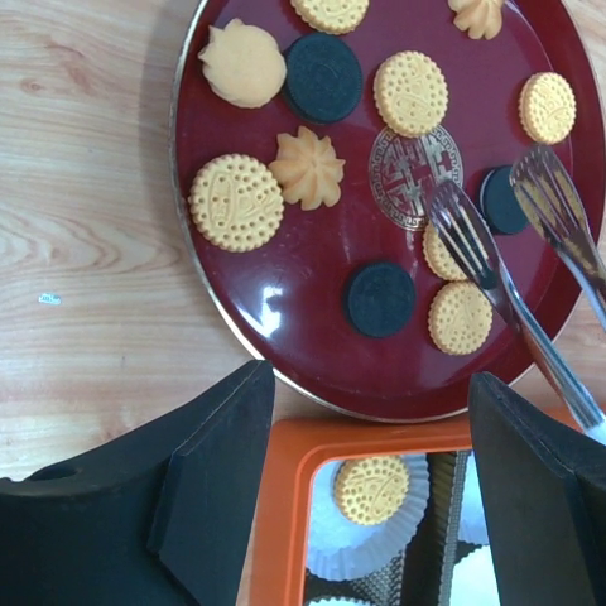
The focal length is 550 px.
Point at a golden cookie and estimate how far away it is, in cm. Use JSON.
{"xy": [236, 196], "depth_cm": 27.4}
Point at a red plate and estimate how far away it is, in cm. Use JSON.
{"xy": [389, 379], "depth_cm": 34.4}
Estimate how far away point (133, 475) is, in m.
0.072
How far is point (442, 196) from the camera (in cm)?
34.2
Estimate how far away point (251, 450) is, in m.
0.126
